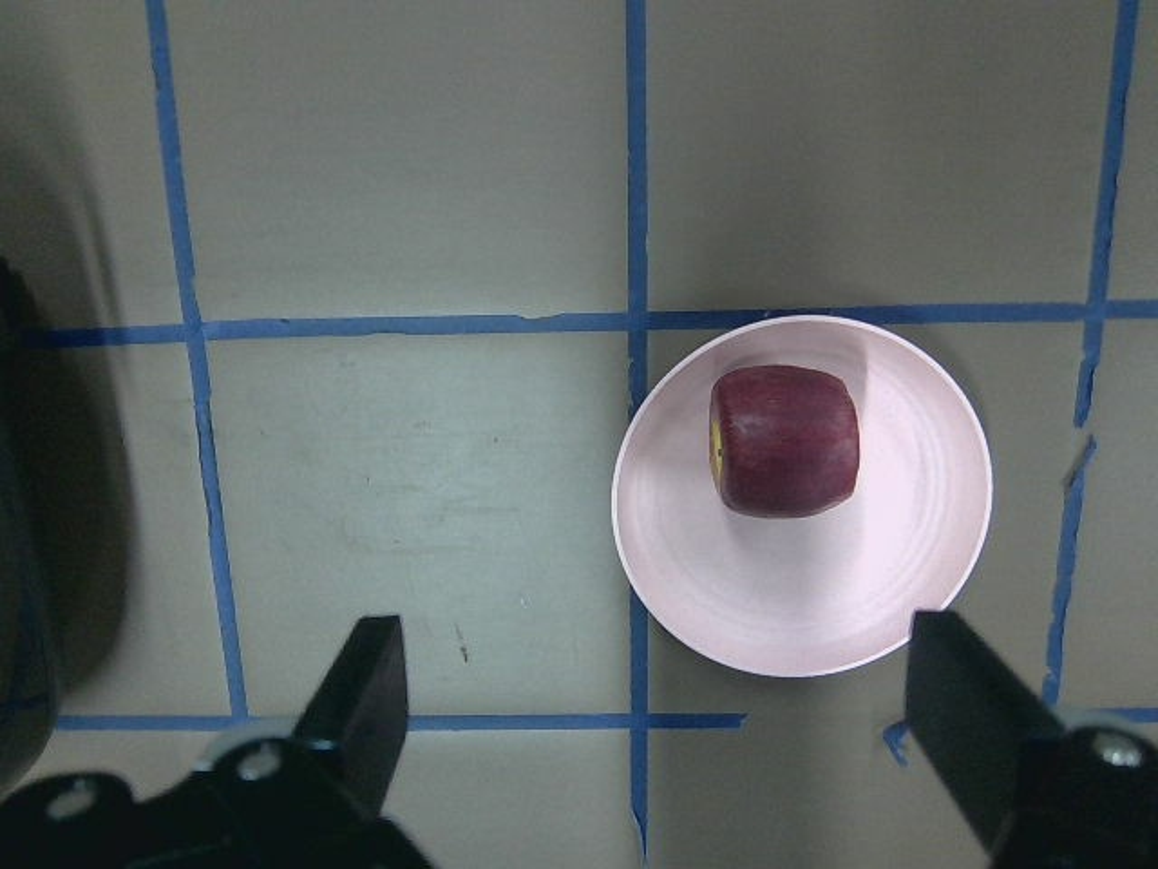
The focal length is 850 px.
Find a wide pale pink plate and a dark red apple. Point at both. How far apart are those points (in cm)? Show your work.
Wide pale pink plate: at (815, 596), depth ~ 48.1 cm
Dark red apple: at (786, 435), depth ~ 38.3 cm
Offset in the image plane ~ 10.0 cm
Depth offset = 48.1 - 38.3 = 9.8 cm
Straight-line distance = sqrt(offset in the image plane**2 + depth offset**2) = sqrt(10.0**2 + 9.8**2) = 14.0 cm
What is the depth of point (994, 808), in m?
0.112
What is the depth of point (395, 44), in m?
0.422
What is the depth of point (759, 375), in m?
0.404
